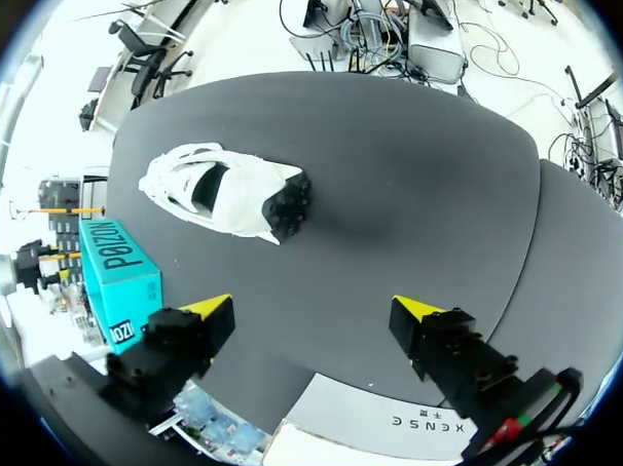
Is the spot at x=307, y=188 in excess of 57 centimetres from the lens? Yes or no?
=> no
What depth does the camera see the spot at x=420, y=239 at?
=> I'd say 20.6 centimetres.
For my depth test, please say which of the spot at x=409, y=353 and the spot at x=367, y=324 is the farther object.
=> Looks like the spot at x=367, y=324.
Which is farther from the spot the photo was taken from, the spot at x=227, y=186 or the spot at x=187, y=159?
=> The spot at x=187, y=159 is further.
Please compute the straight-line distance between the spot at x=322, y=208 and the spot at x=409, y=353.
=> Looks like 18.7 centimetres.
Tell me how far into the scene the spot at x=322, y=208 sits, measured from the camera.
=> 24.4 centimetres or so.
